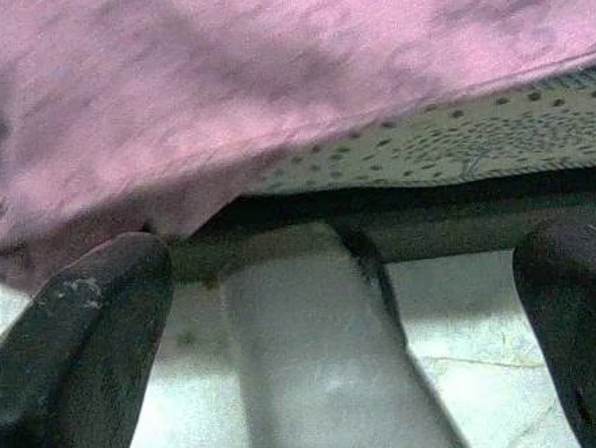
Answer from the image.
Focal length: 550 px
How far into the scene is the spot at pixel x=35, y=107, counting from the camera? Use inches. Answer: Approximately 5.4 inches.
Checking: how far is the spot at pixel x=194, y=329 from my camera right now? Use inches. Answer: It's about 21.1 inches away.
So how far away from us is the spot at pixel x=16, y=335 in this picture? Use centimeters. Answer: The depth is 6.5 centimeters.
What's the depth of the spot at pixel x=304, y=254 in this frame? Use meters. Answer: Its depth is about 0.249 meters.
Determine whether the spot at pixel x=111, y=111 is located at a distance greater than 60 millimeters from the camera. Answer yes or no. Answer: Yes.
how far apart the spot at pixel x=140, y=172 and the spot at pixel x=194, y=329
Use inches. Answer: Looks like 16.4 inches.
